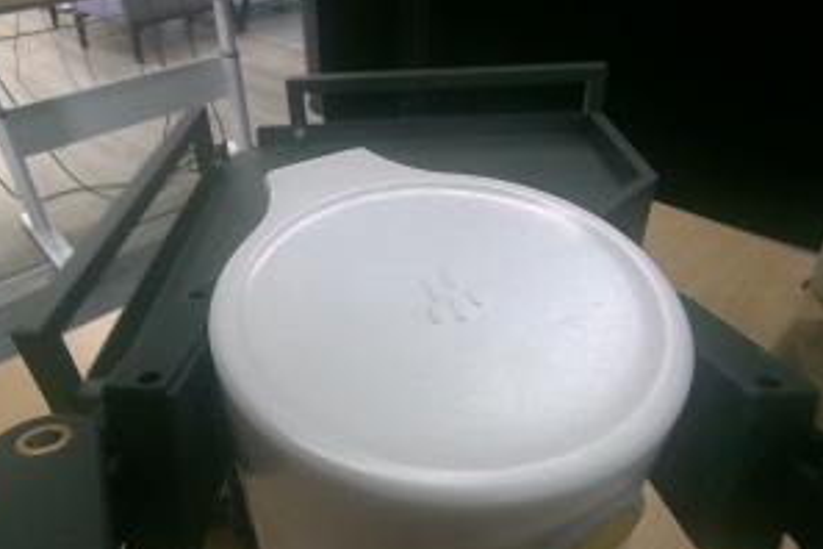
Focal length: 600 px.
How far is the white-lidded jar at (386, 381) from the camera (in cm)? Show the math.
True size ≈ 5.3 cm
Edges: (223, 381), (688, 381)
Size in the image = 688 - 223 = 465 px
Depth = focal length * true size / size in the image = 600 * 5.3 / 465 = 6.8 cm
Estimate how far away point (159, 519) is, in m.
0.072
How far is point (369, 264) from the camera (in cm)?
8.3
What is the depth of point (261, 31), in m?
3.894
